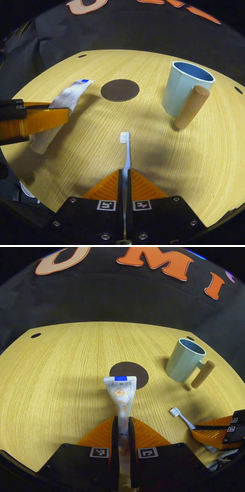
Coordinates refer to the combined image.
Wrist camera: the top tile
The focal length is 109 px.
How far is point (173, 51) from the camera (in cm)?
39.2
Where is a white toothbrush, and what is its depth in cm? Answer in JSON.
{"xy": [128, 159], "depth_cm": 14.9}
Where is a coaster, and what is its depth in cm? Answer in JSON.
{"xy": [119, 90], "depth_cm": 24.4}
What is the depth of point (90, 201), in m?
0.061
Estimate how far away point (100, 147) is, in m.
0.168
